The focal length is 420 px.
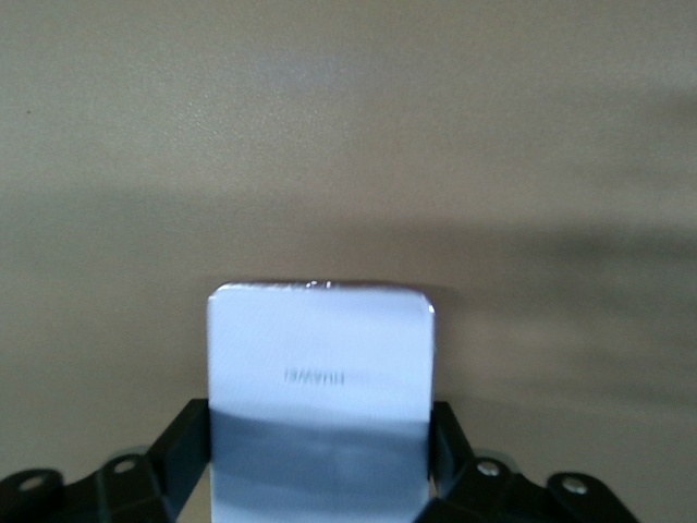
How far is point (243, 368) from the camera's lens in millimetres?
133

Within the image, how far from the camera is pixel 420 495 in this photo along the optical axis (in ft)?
0.43

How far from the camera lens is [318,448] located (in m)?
0.13

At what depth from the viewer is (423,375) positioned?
0.13m

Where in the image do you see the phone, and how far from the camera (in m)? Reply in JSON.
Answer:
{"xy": [318, 376], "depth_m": 0.131}

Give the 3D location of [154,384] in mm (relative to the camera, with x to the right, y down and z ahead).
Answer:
(-81, 50, 172)

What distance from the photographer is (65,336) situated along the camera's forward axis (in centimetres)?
17.3

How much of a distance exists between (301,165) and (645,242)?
0.12 metres

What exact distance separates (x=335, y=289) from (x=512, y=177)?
0.07 metres

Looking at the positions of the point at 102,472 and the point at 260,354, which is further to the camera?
the point at 260,354

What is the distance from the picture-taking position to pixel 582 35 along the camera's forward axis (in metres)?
0.13

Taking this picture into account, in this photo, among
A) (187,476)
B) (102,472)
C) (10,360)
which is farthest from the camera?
(10,360)

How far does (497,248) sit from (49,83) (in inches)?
6.82

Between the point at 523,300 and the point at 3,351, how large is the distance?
21.3cm

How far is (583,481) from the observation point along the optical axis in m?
0.10

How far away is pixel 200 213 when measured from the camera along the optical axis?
0.16 m

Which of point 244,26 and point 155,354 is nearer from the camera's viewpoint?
point 244,26

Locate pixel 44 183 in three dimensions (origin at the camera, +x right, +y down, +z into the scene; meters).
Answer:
(-0.119, -0.031, 0.162)
